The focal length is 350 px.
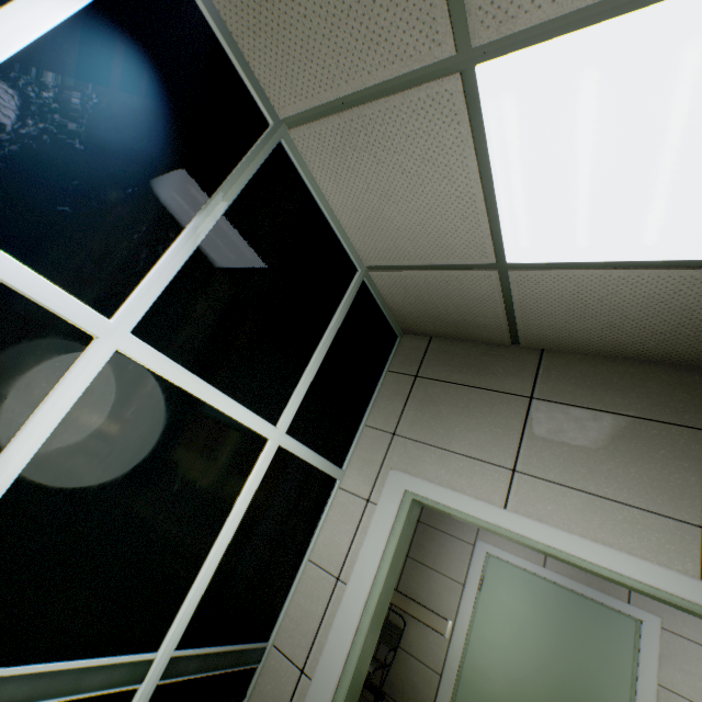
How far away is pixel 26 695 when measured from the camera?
1186mm

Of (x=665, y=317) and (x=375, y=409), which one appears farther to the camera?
(x=375, y=409)

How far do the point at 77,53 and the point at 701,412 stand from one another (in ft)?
10.1

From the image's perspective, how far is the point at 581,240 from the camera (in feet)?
5.27

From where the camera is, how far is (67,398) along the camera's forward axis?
1.16 m

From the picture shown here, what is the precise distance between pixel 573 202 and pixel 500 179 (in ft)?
1.02

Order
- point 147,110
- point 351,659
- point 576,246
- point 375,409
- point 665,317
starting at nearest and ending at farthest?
1. point 147,110
2. point 576,246
3. point 665,317
4. point 351,659
5. point 375,409

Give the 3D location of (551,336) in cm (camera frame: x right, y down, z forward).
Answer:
(129, -10, 226)

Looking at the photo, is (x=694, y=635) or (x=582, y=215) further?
(x=694, y=635)

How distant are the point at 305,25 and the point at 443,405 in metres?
2.17

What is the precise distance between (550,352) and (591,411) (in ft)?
1.53

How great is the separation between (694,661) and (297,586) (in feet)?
13.5

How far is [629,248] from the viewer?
154 centimetres

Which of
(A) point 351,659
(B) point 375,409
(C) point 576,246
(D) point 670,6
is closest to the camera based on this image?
(D) point 670,6

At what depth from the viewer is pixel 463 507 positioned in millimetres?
2076

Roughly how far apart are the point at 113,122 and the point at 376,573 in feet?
8.17

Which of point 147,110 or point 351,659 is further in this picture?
point 351,659

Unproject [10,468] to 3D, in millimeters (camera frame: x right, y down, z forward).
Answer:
(-1034, 358, 1065)

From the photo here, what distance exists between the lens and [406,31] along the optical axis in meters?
1.21

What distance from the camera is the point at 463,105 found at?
52.4 inches

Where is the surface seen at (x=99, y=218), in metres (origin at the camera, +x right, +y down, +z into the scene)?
(-0.86, -0.45, 1.19)

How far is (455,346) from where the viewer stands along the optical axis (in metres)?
2.73

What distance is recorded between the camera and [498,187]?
155cm
